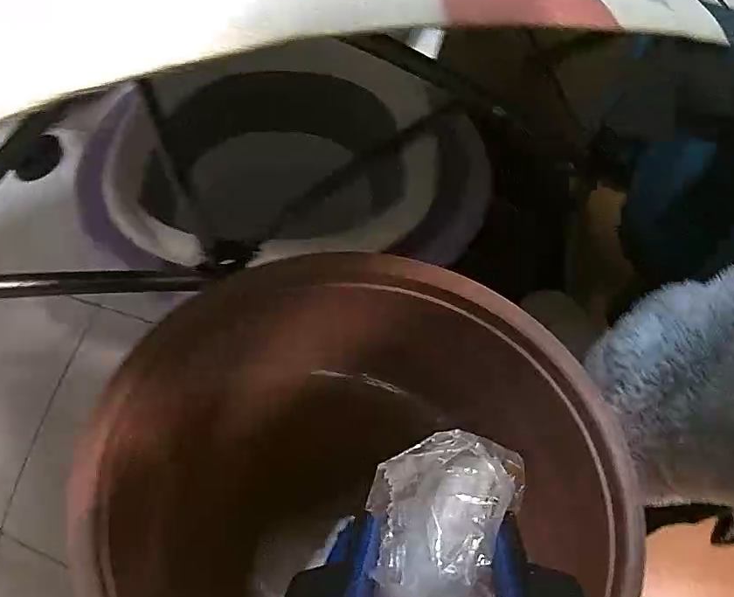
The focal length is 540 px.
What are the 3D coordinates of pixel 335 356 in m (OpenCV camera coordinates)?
(-0.019, 0.034, 0.319)

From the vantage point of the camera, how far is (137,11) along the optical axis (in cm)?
12.1

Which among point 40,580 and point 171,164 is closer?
point 171,164

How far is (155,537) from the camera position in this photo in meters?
0.242

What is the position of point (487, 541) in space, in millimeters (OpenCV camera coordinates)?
(25, 51, 103)

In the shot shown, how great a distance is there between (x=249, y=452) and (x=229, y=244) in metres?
0.144

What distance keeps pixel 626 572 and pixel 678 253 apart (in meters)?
0.528

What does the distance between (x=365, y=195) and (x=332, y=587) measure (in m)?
0.443

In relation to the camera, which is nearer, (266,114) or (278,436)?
(278,436)

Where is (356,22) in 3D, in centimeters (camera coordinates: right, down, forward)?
(-0.5, -8.1, 14.2)

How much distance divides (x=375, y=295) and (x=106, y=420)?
14.7 centimetres

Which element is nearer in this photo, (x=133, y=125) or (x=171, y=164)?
(x=171, y=164)

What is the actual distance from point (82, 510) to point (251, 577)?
218 mm

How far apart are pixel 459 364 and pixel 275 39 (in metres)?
0.220

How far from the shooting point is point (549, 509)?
0.294m

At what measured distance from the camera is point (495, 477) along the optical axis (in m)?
0.113

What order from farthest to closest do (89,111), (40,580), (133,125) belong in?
(89,111) > (133,125) > (40,580)

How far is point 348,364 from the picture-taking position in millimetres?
326

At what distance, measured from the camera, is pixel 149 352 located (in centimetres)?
22.7

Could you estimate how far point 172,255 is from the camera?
43.2 centimetres

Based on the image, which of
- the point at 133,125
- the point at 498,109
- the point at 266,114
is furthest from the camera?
the point at 266,114

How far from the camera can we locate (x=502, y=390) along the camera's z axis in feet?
0.980

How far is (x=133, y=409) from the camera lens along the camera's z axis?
21.9cm
